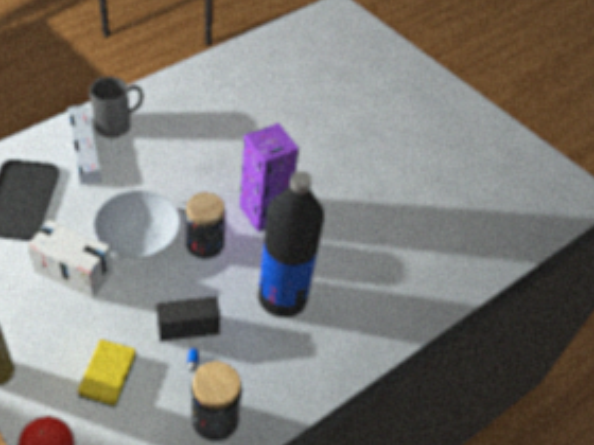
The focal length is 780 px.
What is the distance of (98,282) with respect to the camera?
1.325 meters

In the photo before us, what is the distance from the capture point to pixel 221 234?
4.497ft

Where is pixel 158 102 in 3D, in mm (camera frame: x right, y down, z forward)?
(-304, -259, 1655)

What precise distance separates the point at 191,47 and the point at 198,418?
1.915m

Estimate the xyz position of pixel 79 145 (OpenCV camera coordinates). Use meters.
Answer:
(-0.435, -0.154, 1.505)

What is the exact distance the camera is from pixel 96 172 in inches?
58.04

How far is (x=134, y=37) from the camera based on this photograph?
9.240 ft

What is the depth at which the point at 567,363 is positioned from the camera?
2143 mm

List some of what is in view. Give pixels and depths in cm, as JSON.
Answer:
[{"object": "bottle", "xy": [291, 248], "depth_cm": 119.6}, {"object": "box", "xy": [83, 145], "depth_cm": 150.6}, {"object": "tray", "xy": [18, 200], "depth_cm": 144.4}]

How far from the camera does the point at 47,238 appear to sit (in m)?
1.304

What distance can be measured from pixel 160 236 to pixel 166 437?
15.27 inches

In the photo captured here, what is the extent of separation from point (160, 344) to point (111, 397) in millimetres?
131

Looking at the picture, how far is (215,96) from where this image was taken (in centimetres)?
168.4

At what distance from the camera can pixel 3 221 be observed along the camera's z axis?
1409mm
